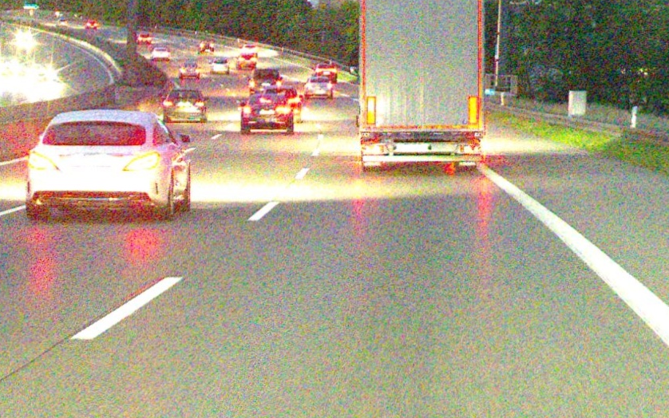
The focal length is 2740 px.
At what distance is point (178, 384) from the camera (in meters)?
15.0

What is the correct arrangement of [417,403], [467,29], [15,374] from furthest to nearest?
[467,29], [15,374], [417,403]

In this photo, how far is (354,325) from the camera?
62.4 feet

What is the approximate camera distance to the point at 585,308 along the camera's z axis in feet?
67.5

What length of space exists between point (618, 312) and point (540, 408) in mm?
6275

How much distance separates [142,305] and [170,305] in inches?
16.3

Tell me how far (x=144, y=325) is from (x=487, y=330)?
2447 millimetres

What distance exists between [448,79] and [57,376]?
38988 millimetres

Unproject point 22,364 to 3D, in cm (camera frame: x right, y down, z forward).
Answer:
(-181, 90, 1611)

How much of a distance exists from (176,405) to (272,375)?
1646 mm

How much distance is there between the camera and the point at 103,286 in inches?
895

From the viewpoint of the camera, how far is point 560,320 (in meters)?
19.3

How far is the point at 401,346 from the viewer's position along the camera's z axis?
1752 cm

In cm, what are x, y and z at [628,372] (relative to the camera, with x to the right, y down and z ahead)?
(170, 94, 1575)

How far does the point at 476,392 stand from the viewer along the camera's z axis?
14.6 meters

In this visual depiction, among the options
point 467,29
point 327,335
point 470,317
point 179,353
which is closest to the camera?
point 179,353

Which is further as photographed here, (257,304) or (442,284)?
(442,284)

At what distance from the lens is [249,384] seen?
592 inches

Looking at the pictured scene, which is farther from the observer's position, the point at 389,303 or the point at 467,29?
the point at 467,29

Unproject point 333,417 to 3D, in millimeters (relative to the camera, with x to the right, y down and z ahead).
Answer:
(-6, 1011, 13409)

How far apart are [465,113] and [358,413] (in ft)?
133

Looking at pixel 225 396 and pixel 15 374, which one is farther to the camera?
pixel 15 374

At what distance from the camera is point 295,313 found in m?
20.0
